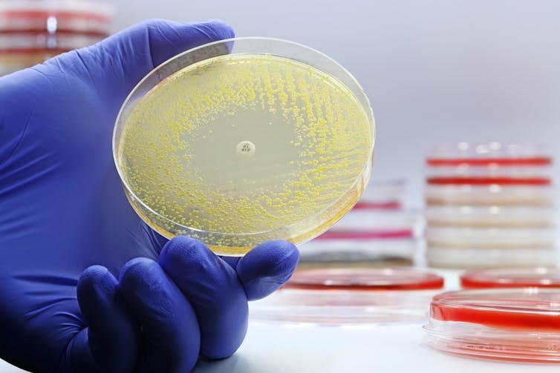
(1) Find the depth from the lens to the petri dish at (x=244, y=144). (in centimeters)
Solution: 47.0 cm
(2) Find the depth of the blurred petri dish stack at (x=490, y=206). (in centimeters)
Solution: 75.8 cm
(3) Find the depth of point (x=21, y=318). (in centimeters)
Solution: 44.4 cm
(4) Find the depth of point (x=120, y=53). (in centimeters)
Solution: 52.1 cm
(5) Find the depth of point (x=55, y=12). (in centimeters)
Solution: 81.6 cm
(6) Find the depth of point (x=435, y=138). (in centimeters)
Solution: 84.4 cm
